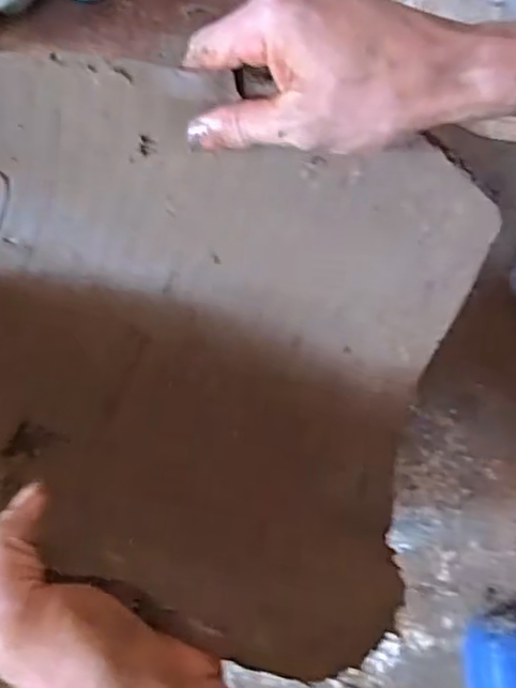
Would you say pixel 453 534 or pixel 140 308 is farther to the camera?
pixel 453 534

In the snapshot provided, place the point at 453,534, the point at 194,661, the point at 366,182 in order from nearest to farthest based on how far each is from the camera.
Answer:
the point at 194,661 < the point at 366,182 < the point at 453,534

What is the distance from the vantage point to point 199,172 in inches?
13.69

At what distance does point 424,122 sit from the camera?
27.9 centimetres

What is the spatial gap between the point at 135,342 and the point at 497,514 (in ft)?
0.97

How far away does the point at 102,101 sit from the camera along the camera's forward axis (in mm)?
312

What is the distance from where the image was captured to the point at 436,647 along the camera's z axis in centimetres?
47.4

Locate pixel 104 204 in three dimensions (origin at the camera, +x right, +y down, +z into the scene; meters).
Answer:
(-0.098, -0.089, 0.381)

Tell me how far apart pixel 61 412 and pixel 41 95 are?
0.588ft

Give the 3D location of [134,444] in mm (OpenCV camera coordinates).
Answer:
(-72, 55, 365)

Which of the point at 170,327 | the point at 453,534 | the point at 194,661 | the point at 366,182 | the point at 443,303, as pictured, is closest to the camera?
the point at 194,661

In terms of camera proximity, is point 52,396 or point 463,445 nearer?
point 52,396

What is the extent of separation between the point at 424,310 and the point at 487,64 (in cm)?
15.7

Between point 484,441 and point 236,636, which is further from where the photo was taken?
point 484,441

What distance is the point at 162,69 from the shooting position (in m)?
0.29

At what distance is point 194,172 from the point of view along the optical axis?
1.142 ft

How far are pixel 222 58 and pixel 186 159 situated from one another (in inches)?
2.75

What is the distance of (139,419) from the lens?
0.38m

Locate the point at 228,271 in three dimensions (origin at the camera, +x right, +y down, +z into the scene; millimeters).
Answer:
(-20, -50, 408)

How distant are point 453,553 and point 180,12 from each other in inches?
21.33

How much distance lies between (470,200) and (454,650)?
313 mm

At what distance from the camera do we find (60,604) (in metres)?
0.25

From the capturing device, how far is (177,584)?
0.29 m
